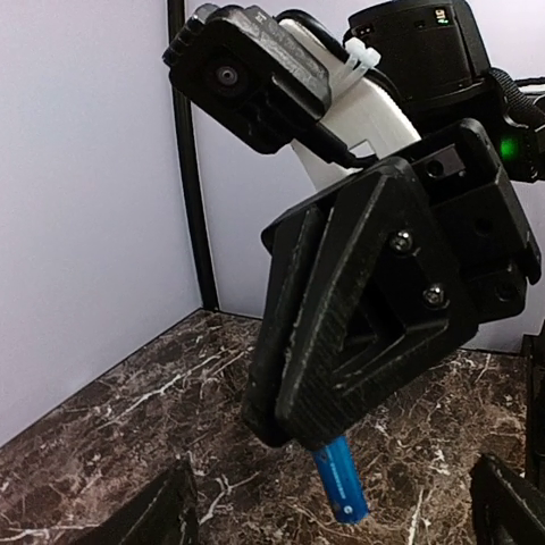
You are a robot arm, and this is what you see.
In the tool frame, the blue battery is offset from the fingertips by zero millimetres left, two millimetres up and four millimetres forward.
